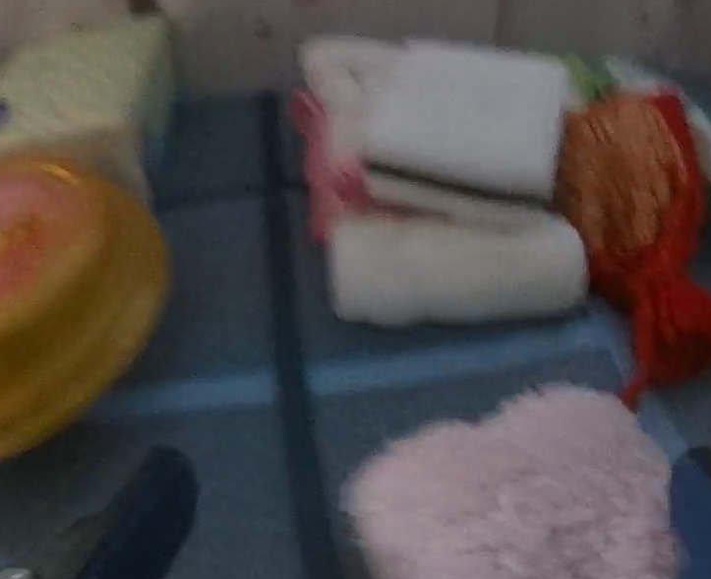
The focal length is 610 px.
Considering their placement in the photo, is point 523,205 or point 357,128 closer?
point 523,205

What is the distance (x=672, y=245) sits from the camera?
0.175 m

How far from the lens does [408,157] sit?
0.174 m

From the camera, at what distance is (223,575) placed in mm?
133

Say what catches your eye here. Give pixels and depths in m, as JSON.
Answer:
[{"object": "pale yellow tissue box", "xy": [66, 106], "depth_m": 0.201}, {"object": "red-orange pouch", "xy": [646, 225], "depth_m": 0.179}]

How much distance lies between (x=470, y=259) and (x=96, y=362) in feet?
0.351

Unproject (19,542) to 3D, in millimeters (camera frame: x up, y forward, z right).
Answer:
(-68, 136, -94)

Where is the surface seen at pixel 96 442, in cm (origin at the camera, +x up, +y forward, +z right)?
(-4.4, 16.1, -7.6)

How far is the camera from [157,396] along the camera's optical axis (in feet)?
0.566

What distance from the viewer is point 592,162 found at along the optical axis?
0.191 metres

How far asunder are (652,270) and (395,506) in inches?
4.74

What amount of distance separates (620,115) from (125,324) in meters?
0.173

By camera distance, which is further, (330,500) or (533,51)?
(533,51)

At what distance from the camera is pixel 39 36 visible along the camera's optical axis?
0.281 meters

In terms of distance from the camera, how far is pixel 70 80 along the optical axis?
0.217 metres

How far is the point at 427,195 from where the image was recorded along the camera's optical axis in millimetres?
182

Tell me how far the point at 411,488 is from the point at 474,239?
0.297 feet
